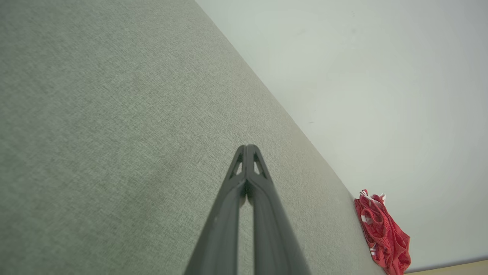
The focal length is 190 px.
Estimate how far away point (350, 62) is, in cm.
50.4
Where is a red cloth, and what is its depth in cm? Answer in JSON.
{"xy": [389, 241], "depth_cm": 38.6}
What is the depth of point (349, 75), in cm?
52.3
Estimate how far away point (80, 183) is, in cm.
10.4
